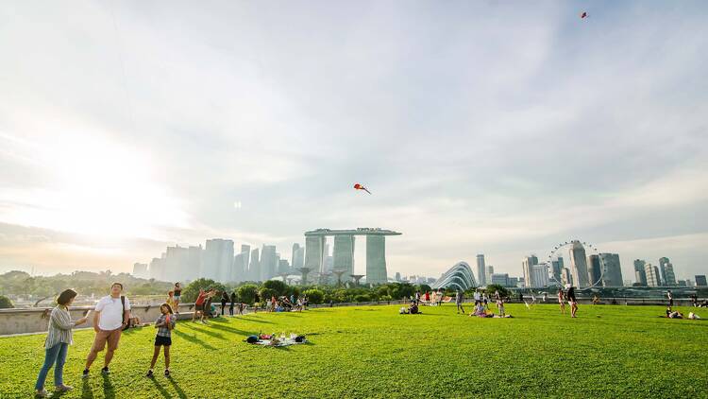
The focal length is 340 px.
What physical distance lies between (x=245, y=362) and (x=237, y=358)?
2.09 ft

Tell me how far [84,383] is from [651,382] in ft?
41.2

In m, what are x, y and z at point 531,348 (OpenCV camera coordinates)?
(5.79, 4.84, 11.05)

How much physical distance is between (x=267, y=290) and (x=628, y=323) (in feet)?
224

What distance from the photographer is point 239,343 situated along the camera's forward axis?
41.5ft

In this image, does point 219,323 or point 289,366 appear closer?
point 289,366

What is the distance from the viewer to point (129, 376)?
26.8 feet

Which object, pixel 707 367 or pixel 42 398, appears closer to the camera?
pixel 42 398

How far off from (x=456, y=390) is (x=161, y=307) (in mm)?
7104

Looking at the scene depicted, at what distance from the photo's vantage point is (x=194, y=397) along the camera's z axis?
22.4 ft

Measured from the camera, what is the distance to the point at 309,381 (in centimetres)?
778

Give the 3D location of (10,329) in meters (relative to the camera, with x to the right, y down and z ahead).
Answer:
(-14.95, 5.66, 14.80)

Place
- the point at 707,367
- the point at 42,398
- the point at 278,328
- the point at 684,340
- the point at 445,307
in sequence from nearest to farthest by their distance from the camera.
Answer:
the point at 42,398, the point at 707,367, the point at 684,340, the point at 278,328, the point at 445,307

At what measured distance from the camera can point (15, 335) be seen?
547 inches

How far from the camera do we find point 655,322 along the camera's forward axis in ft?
57.5

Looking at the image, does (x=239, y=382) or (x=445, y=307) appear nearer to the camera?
(x=239, y=382)

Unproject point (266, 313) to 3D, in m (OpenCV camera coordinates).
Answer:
(-7.48, 9.74, 29.08)

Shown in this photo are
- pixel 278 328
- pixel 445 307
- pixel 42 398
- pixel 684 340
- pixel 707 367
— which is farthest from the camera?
pixel 445 307

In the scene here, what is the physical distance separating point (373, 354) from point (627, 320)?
17103 mm

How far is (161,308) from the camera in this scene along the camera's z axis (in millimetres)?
8297

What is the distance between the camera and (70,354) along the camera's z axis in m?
10.4

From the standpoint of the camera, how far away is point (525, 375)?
26.5ft

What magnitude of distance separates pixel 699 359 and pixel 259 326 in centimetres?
1736
